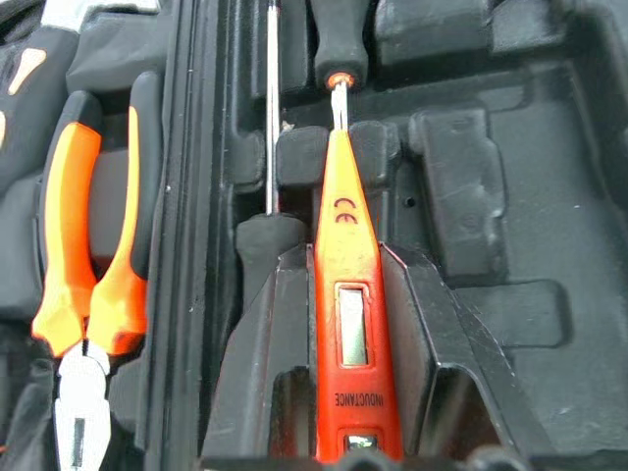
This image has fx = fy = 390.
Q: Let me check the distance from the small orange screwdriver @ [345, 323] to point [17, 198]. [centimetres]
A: 13.4 centimeters
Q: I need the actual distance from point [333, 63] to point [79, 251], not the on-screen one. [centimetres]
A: 10.9 centimeters
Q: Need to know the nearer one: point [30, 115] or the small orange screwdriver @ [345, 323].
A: the small orange screwdriver @ [345, 323]
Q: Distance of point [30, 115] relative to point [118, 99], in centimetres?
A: 3.4 centimeters
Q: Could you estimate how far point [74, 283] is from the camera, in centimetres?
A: 12.9 centimeters
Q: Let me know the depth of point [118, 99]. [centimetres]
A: 15.0 centimeters
